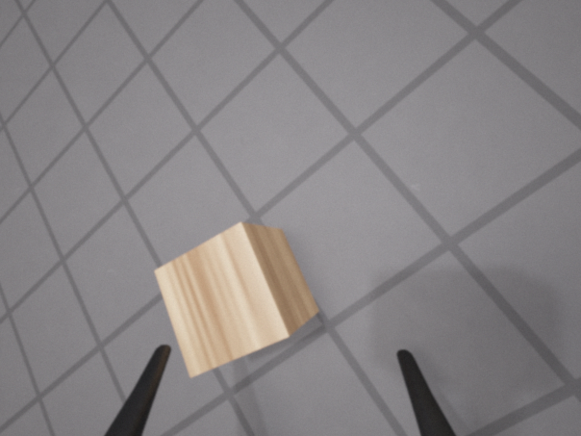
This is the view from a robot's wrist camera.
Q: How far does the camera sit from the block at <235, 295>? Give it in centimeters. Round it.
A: 10 centimeters or so.
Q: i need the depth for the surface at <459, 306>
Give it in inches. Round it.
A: Looks like 4 inches.
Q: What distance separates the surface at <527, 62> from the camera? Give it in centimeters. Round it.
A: Looks like 11 centimeters.
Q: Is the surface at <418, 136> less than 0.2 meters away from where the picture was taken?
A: yes
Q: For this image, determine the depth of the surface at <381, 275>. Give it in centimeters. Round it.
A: Estimated at 12 centimeters.
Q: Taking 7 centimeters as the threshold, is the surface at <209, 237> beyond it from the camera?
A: yes
